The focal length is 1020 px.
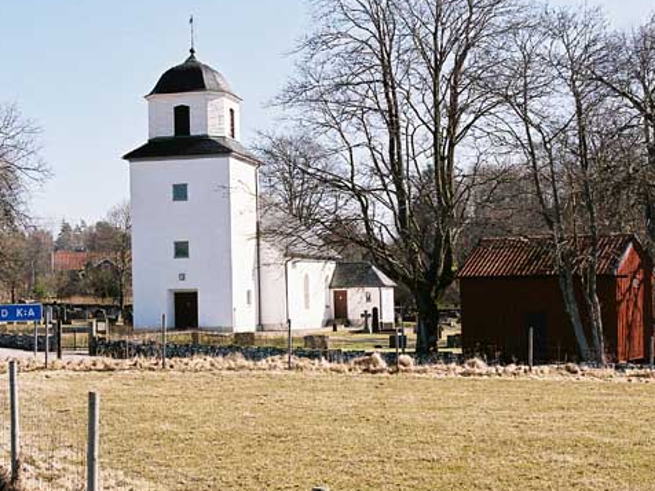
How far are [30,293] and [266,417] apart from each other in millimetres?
60319

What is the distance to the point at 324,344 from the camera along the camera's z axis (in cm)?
3374

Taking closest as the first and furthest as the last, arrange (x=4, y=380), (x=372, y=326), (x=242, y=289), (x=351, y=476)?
1. (x=351, y=476)
2. (x=4, y=380)
3. (x=242, y=289)
4. (x=372, y=326)

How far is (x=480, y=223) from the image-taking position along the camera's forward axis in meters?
33.5

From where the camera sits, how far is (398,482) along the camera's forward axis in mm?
11096

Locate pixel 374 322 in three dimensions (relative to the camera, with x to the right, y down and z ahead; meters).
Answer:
(2.72, 4.42, 58.41)

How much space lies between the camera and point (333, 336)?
5134 cm

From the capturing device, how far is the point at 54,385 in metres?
21.5

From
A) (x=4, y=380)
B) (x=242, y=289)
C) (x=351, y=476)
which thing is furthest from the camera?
(x=242, y=289)

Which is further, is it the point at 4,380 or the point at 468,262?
the point at 468,262

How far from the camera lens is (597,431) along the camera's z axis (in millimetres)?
14888

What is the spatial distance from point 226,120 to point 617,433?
3546 cm

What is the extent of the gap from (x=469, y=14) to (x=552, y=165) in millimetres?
6190

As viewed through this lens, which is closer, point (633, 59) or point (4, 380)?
point (4, 380)

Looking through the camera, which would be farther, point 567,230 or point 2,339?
point 2,339

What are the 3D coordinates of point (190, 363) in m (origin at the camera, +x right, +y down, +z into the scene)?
(-3.58, 3.10, 26.67)

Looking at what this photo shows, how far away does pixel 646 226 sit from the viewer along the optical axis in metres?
37.0

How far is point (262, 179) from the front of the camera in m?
45.9

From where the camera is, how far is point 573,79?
101ft

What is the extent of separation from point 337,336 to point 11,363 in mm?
41972

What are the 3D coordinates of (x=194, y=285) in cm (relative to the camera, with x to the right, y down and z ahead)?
(-609, 183, 4686)

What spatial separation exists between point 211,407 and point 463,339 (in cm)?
1699

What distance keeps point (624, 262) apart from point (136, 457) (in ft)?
75.0
